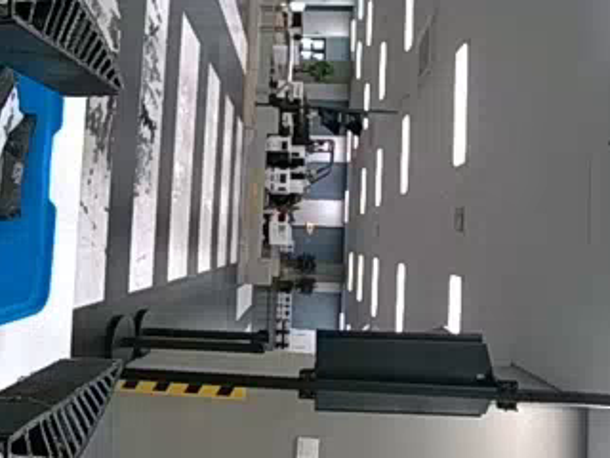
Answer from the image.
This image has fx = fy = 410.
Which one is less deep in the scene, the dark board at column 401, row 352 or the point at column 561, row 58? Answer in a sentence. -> The dark board at column 401, row 352 is closest.
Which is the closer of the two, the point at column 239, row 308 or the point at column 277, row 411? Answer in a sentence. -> The point at column 277, row 411 is closer.
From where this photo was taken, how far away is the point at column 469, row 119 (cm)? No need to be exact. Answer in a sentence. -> The point at column 469, row 119 sits about 405 cm away.
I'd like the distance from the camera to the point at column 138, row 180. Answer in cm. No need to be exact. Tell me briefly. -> Approximately 256 cm.
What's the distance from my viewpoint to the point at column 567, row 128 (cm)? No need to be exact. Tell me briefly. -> 258 cm from the camera.
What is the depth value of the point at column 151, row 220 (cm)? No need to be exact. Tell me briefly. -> Around 280 cm.
